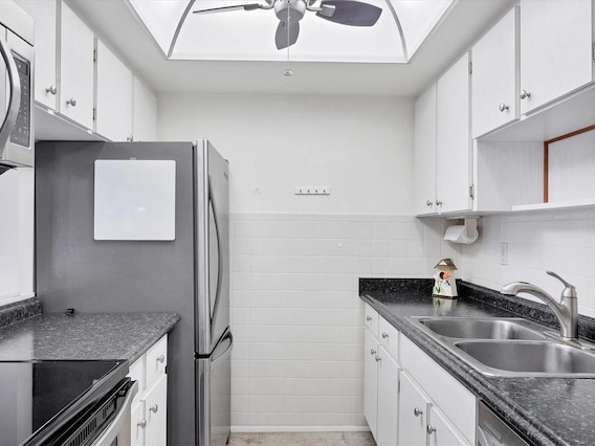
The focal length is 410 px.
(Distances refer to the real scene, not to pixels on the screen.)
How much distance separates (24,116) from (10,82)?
5.5 inches

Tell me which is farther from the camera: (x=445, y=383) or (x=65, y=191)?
(x=65, y=191)

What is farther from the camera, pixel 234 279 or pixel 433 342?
pixel 234 279

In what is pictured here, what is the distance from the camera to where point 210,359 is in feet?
6.82

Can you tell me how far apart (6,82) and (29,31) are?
0.80 ft

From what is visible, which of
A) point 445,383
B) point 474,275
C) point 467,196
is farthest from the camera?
point 474,275

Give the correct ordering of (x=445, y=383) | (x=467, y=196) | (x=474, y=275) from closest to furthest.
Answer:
(x=445, y=383), (x=467, y=196), (x=474, y=275)

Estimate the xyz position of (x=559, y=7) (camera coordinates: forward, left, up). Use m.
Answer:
(1.36, -0.87, 0.71)

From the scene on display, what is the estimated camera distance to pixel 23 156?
1.12 metres

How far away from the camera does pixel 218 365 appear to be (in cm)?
224

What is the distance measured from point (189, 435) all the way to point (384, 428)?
103cm

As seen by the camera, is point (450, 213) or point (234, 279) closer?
point (450, 213)

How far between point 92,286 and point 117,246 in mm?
229

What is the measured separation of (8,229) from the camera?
1896 millimetres

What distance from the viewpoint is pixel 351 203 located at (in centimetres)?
292

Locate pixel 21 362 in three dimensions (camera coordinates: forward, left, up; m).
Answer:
(1.24, 0.84, -0.42)

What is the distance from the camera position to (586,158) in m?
1.70

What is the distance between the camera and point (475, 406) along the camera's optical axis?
118 cm

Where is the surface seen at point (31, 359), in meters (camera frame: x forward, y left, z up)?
(1.27, 0.83, -0.43)

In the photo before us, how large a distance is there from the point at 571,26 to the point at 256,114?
1988mm

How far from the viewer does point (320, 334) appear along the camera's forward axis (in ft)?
9.42

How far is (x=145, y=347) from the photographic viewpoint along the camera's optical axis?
1.52 meters

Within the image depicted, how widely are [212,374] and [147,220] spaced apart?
855 millimetres
